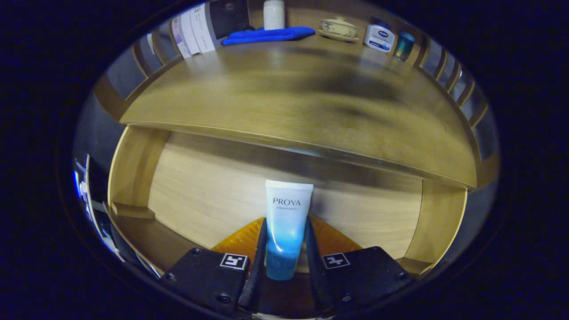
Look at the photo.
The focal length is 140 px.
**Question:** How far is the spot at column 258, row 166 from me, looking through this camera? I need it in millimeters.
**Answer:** 191 millimeters

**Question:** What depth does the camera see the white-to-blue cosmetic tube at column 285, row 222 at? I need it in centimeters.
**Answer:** 12 centimeters

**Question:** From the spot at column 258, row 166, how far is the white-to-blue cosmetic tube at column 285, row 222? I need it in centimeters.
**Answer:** 10 centimeters

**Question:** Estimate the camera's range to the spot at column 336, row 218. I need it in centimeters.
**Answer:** 16 centimeters

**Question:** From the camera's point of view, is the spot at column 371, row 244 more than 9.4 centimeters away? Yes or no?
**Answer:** yes

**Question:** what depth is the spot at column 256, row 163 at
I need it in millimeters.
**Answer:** 192 millimeters

